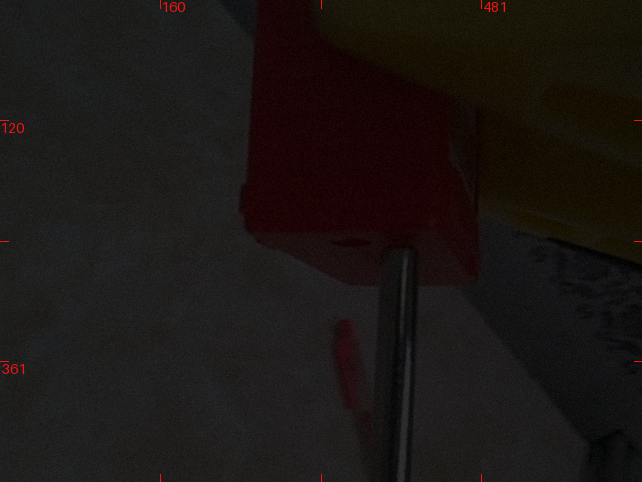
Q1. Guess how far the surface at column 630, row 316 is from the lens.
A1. Around 51.9 centimetres

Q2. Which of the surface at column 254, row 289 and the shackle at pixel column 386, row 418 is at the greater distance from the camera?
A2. The surface at column 254, row 289

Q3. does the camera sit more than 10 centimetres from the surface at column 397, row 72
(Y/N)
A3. N

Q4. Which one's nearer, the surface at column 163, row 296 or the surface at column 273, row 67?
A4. The surface at column 273, row 67

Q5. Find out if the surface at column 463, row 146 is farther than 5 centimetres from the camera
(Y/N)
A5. Y

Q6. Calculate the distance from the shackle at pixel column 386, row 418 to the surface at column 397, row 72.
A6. Around 3.3 centimetres

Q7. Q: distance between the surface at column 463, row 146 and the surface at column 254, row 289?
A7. Around 29.2 centimetres

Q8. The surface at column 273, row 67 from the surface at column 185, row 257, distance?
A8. Around 27.9 centimetres

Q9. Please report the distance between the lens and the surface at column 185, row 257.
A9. Around 34.2 centimetres

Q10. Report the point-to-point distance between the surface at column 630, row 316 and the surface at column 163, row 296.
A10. Around 37.3 centimetres

